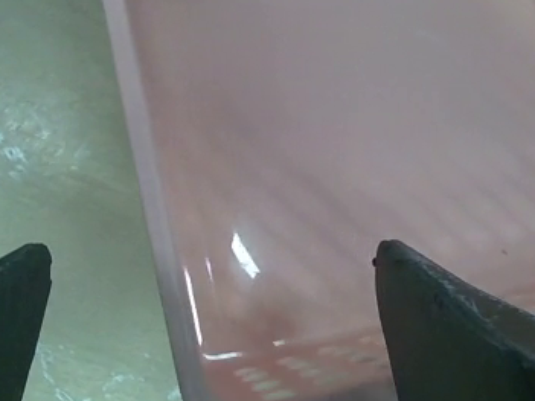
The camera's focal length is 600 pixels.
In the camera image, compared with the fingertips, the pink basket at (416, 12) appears higher.
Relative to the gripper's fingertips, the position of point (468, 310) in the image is lower.
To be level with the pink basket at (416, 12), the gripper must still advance 15.2 cm.
